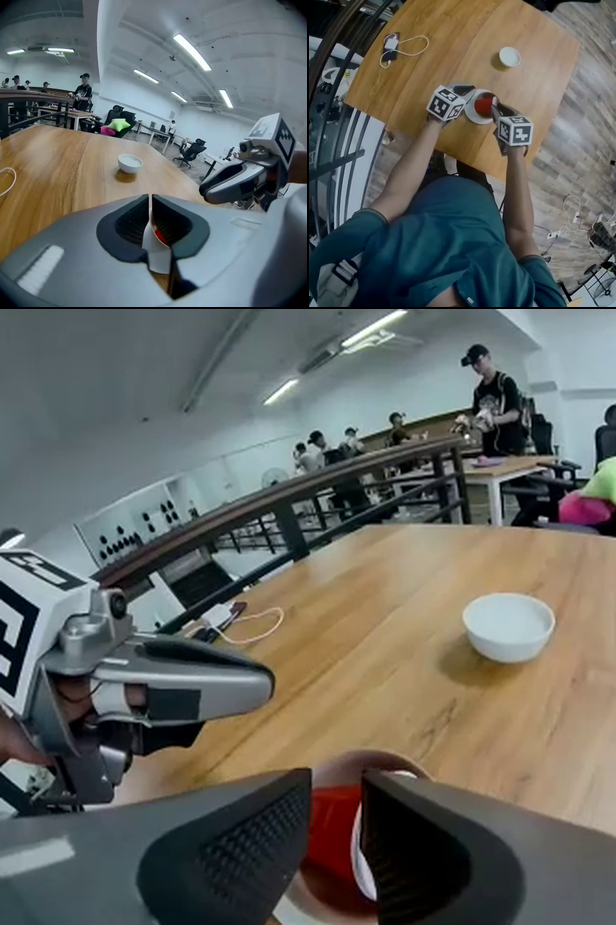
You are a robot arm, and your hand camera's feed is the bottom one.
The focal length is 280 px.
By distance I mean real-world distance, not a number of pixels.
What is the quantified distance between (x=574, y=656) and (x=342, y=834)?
1.012ft

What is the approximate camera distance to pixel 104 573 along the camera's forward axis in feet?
2.138

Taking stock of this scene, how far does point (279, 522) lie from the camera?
936mm

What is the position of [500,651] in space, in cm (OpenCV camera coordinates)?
(19.4, 3.2, 23.9)

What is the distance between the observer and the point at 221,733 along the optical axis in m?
0.327

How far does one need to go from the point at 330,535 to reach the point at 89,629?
39.11 inches

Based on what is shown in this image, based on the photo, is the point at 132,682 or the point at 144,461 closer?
the point at 132,682

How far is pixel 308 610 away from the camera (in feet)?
1.771

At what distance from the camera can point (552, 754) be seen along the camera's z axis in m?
0.163

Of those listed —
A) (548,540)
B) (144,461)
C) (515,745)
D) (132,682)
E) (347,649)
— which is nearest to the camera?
(132,682)

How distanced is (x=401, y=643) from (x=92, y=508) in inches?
274.56

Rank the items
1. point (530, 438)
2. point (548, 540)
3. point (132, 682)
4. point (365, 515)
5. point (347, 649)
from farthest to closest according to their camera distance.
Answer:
1. point (530, 438)
2. point (365, 515)
3. point (548, 540)
4. point (347, 649)
5. point (132, 682)

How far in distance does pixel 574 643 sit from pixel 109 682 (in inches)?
17.13

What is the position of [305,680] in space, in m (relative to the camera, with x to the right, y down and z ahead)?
(-0.004, 0.085, 0.364)

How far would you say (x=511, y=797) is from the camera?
0.502ft

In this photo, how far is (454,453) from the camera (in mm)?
1428

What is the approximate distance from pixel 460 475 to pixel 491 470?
0.243 m

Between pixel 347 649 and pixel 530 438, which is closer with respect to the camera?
pixel 347 649

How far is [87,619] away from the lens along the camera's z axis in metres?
0.151

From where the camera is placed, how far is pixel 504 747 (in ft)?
0.622

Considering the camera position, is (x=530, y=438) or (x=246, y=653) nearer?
(x=246, y=653)

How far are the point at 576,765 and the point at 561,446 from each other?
543.6cm

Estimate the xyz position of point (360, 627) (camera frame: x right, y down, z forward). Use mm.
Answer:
(82, 15, 427)
